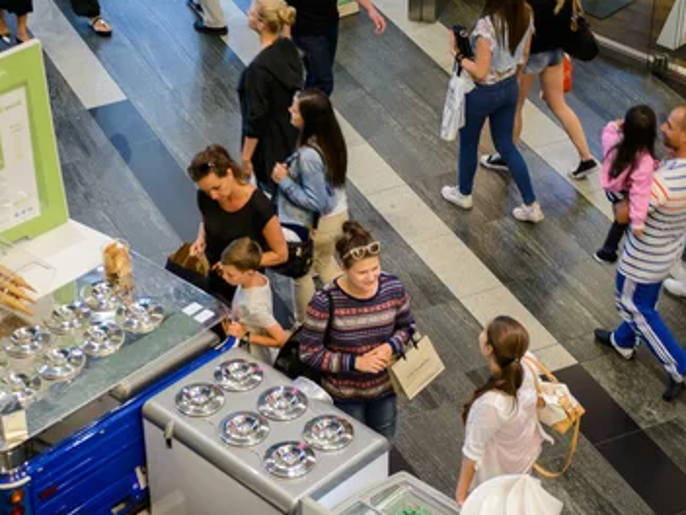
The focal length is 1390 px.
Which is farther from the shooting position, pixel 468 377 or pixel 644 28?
pixel 644 28

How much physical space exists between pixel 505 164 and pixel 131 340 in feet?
10.2

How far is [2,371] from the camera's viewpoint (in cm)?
557

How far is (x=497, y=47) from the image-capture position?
24.3 feet

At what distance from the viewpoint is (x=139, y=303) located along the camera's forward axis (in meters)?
5.99

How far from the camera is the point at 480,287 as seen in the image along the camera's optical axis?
24.9 ft

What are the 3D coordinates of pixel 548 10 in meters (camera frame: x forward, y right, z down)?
(7.93, 1.16, -1.39)

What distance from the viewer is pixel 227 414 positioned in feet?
17.4

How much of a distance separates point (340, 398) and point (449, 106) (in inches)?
98.9

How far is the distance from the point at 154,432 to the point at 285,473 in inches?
26.5

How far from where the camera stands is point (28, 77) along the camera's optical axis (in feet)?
20.3

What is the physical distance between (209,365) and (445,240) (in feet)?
8.83

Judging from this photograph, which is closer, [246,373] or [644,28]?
[246,373]

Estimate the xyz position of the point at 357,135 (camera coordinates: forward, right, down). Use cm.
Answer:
(902, 9, -79)

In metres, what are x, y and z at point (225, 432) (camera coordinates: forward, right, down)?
(5.21, -0.45, 0.66)

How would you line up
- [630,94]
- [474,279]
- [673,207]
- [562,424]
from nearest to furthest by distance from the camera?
[562,424]
[673,207]
[474,279]
[630,94]

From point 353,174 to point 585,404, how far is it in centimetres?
250

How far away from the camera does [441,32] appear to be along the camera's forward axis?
10379 millimetres

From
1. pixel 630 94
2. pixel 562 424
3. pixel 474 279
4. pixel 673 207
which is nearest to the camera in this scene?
pixel 562 424

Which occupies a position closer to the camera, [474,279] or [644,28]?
[474,279]

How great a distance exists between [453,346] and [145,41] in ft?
13.9

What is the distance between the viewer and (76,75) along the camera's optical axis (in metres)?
9.83

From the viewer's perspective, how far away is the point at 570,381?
22.5 feet
